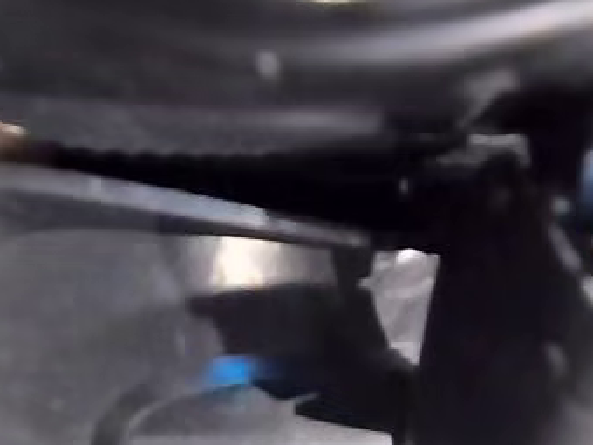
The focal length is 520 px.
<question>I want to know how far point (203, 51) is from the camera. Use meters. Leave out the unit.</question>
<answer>0.052</answer>
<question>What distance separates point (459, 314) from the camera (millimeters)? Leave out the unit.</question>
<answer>71</answer>
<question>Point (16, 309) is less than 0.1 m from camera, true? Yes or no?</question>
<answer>No</answer>
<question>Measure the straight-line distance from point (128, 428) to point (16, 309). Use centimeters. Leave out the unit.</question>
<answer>6.2</answer>
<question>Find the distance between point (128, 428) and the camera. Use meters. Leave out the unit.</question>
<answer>0.201</answer>
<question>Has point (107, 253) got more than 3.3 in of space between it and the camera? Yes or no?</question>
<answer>Yes</answer>
